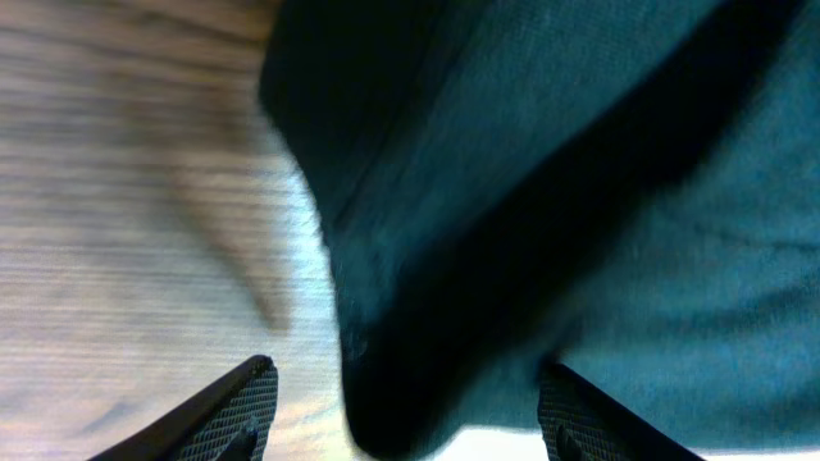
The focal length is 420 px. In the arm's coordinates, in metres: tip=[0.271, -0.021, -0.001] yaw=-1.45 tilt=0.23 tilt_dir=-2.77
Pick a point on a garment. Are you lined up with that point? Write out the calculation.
Garment: at (556, 153)
Where the gripper would land: (405, 339)
Offset right in the image ≈ 0.028 m
Offset up in the image ≈ 0.050 m
Image right, in the arm's axes = (cos(yaw), sin(yaw)) = (cos(-1.45), sin(-1.45)) = (0.121, -0.993)
Image up, in the arm's axes = (-sin(yaw), cos(yaw)) = (0.993, 0.121)
Move = offset right × image right + offset up × image up = 0.028 × (0.121, -0.993) + 0.050 × (0.993, 0.121) = (0.053, -0.022) m
New position = tip + move = (0.271, -0.021) + (0.053, -0.022) = (0.324, -0.043) m
Distance to move = √(0.053² + (-0.022)²) = 0.057 m
Lined up (within 0.02 m)? 0.057 ≥ 0.02, so no
